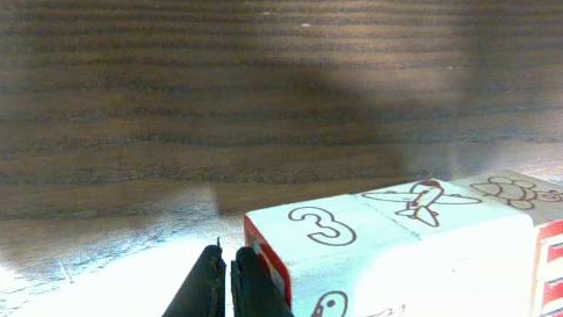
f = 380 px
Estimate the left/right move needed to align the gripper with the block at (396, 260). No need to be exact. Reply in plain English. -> The sideways correction needed to align the end effector with the block at (396, 260) is 4cm to the right.
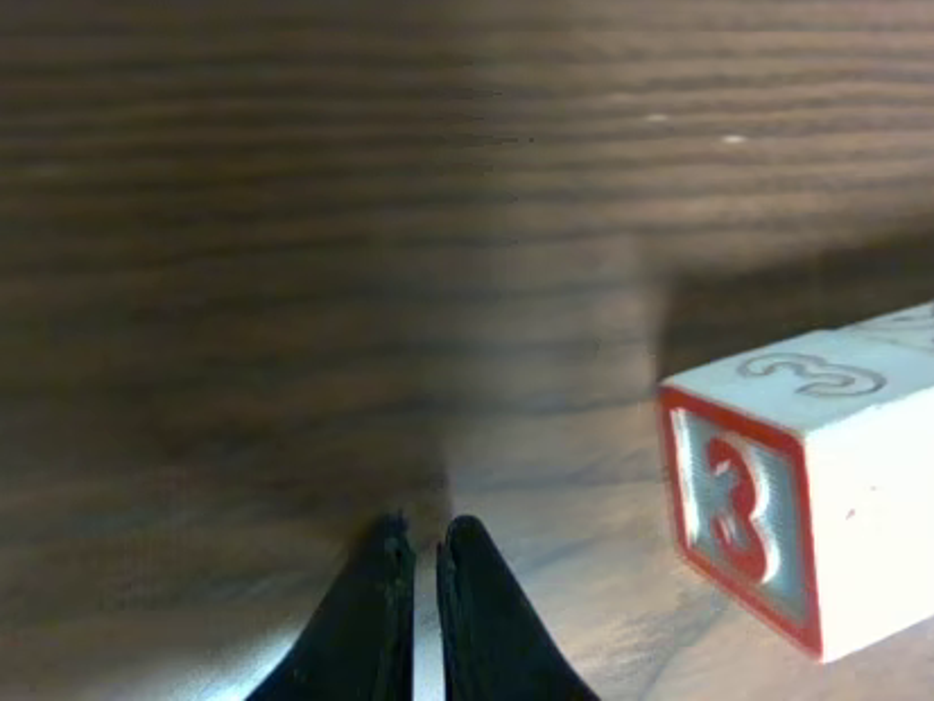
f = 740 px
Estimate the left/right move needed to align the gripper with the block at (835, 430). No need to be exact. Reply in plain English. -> The sideways correction needed to align the end effector with the block at (835, 430) is 5cm to the right.
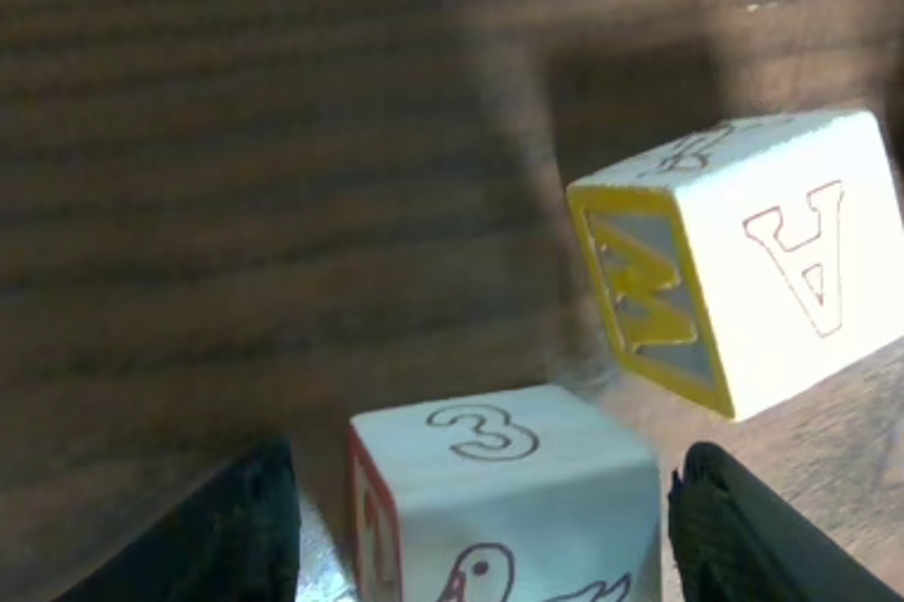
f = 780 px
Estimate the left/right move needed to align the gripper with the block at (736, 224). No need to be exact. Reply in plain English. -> The sideways correction needed to align the end effector with the block at (736, 224) is 3cm to the right.
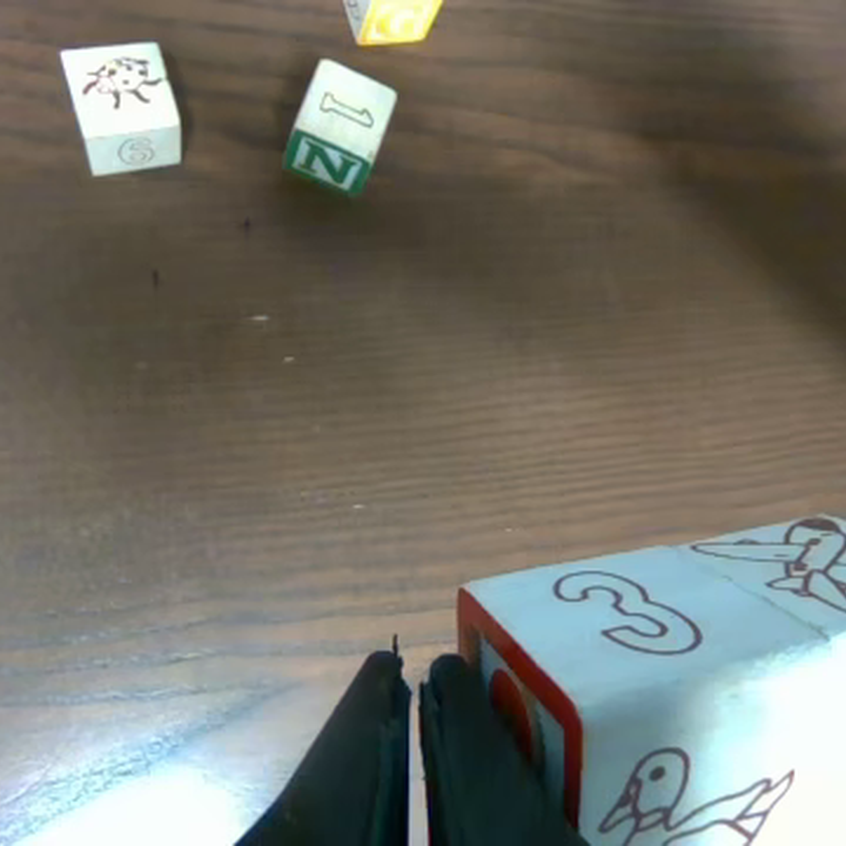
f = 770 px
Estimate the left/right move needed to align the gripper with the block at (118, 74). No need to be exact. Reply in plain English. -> The sideways correction needed to align the end effector with the block at (118, 74) is 10cm to the left.
